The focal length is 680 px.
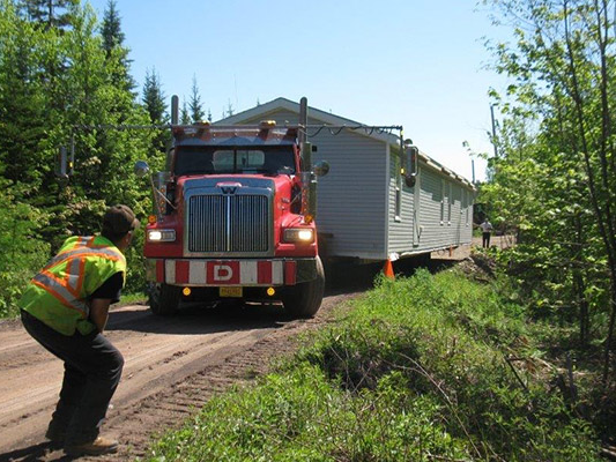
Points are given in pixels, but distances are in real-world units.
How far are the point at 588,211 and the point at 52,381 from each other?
5103mm

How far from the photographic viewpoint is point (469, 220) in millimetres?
32077

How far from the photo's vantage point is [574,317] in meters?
12.4

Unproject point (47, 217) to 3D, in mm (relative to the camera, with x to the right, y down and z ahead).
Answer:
(-6475, -331, 17111)

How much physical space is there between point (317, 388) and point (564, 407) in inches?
80.1

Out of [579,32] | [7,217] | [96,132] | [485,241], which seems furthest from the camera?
[485,241]

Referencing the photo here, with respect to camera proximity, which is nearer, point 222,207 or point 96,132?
point 222,207

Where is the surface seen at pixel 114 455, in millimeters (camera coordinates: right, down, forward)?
(-1186, 1382, 4211)

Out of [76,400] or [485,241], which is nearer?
[76,400]

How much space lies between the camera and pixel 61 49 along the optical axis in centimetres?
2724

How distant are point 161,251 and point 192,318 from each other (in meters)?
1.35

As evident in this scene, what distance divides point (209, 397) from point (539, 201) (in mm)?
3951

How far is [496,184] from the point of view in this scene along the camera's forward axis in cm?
970

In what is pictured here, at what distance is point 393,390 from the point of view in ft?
17.6

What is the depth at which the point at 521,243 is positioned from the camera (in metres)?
8.35

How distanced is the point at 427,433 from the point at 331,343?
8.14 feet

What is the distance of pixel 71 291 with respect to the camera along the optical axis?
4.07m

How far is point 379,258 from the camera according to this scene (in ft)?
51.4

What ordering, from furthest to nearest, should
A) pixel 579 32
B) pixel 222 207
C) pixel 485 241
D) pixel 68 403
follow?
pixel 485 241, pixel 222 207, pixel 579 32, pixel 68 403

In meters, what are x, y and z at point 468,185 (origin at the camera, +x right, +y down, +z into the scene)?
(7.15, -2.03, 30.03)

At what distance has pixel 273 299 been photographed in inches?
405

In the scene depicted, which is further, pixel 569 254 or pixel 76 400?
pixel 569 254

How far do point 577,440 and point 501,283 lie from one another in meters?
11.0
